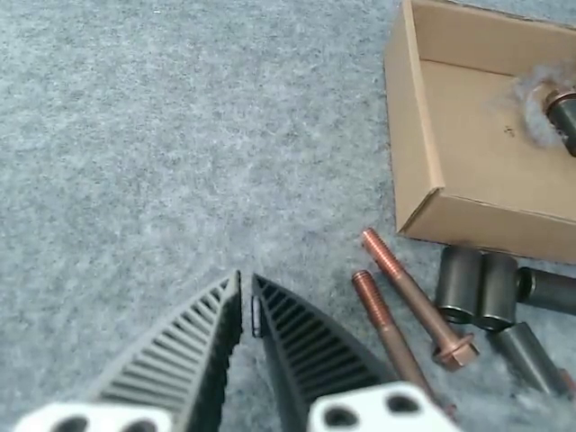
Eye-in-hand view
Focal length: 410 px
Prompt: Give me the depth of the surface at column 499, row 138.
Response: 10 in

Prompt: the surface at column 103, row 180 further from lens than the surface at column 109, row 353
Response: Yes

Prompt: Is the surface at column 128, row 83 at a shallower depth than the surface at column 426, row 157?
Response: No

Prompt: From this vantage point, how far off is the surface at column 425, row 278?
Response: 8 in

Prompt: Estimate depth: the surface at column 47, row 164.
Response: 9 in

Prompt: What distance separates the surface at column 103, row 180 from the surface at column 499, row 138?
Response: 10 in

